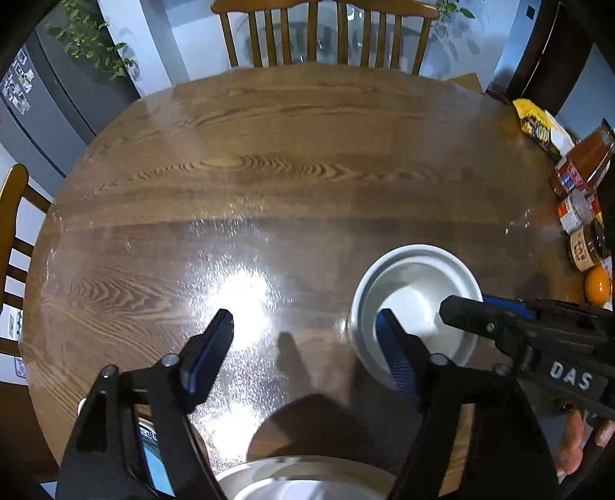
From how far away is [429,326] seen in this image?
14.1 centimetres

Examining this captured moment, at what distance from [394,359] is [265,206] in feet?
0.566

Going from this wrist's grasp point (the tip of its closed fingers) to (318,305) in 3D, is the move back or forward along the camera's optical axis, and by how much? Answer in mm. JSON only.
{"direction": "forward", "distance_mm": 49}

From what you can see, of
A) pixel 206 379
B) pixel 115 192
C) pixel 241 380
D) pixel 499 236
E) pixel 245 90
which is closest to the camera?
pixel 206 379

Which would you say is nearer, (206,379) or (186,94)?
(206,379)

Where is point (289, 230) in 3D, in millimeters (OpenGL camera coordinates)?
(-17, 18, -204)

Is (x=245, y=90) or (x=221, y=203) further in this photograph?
(x=245, y=90)

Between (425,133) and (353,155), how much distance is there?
117 millimetres

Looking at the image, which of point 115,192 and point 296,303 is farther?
point 115,192

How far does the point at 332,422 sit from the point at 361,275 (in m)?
0.121

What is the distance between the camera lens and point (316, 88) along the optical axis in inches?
11.43

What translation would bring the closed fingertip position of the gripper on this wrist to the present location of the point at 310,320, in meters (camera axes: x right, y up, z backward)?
(0.002, -0.018, -0.045)

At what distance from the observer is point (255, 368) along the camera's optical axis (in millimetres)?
162

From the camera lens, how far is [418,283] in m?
0.145

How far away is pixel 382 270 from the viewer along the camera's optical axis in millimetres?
129

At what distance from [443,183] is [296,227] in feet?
0.553

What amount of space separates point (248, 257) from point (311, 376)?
10.9 cm

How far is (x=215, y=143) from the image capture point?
25.1 centimetres

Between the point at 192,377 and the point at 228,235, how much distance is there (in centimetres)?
15.2

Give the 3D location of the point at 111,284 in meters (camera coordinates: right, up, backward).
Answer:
(-0.214, -0.035, -0.188)

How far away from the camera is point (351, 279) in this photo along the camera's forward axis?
0.186m

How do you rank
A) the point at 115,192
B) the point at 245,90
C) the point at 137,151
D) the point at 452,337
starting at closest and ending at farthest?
the point at 452,337
the point at 115,192
the point at 137,151
the point at 245,90

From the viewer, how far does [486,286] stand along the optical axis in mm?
178

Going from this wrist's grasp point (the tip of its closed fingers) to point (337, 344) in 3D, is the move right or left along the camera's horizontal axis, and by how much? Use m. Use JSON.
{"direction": "right", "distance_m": 0.022}

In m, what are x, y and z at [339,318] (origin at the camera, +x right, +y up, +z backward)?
(0.023, -0.051, -0.175)

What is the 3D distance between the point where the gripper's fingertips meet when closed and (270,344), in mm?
60

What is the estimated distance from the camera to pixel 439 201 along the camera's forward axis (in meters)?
0.213
